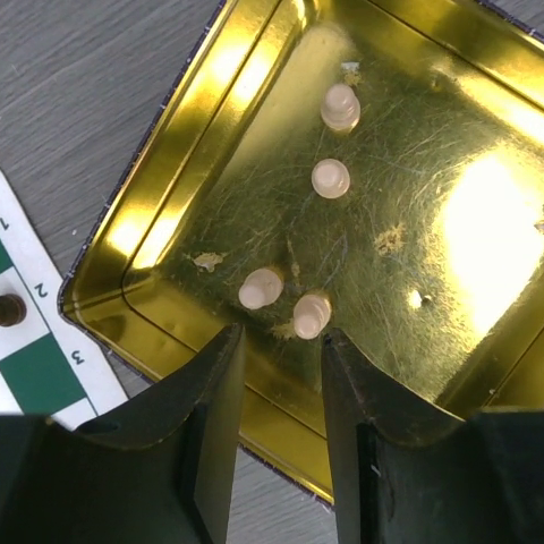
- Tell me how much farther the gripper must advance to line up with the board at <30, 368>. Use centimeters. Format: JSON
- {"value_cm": 4.1}
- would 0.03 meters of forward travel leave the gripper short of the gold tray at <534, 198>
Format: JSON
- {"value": true}
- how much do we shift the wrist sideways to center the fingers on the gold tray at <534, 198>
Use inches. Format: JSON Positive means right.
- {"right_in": 4.1}
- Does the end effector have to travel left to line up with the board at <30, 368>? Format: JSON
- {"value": true}
